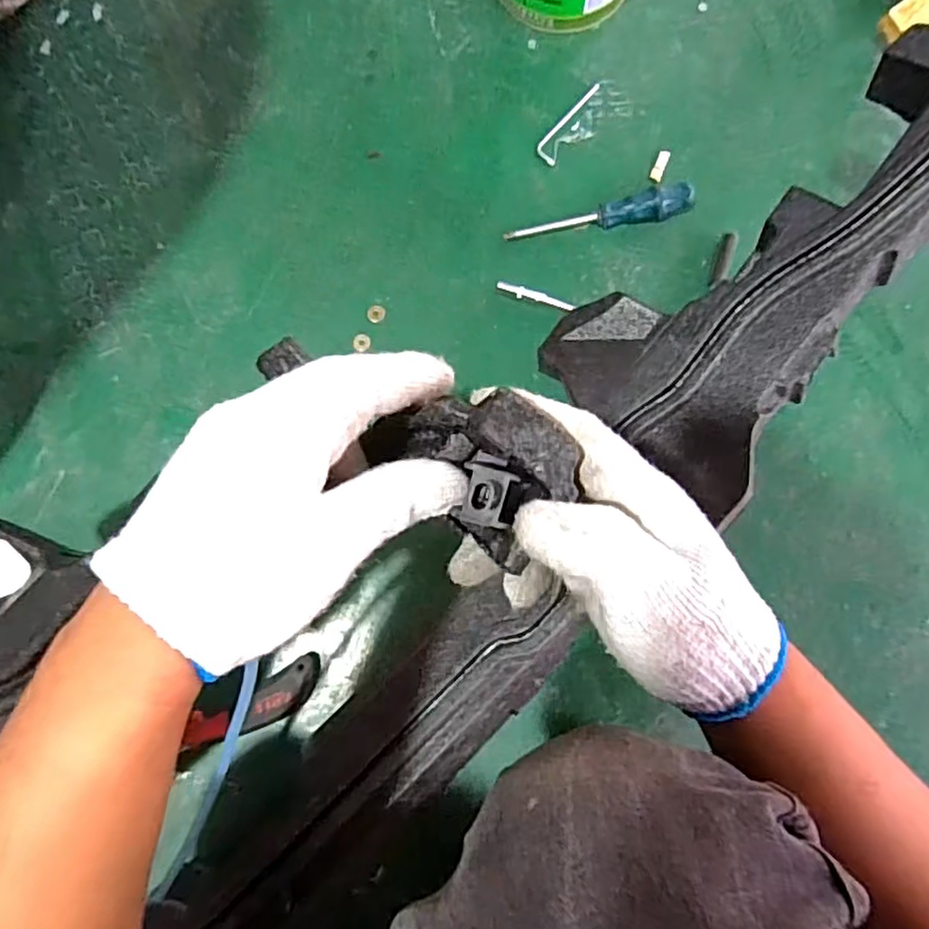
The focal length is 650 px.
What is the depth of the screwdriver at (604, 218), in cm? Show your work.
Edges: (507, 241), (687, 183)
True span parallel to the image plane ≈ 19.4 cm
Apparent span = √((687 − 507)² + (241 − 183)²) = 189 px
Depth = focal length × true span ÷ apparent span = 650 × 19.4 ÷ 189 = 66.7 cm
